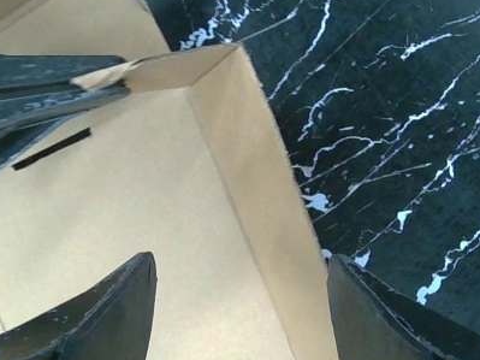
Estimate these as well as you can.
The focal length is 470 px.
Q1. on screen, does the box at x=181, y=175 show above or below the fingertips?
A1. above

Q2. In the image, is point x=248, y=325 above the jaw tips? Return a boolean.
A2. false

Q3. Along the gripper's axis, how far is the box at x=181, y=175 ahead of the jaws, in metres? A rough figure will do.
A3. approximately 0.09 metres

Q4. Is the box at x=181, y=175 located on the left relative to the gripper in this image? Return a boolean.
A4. true

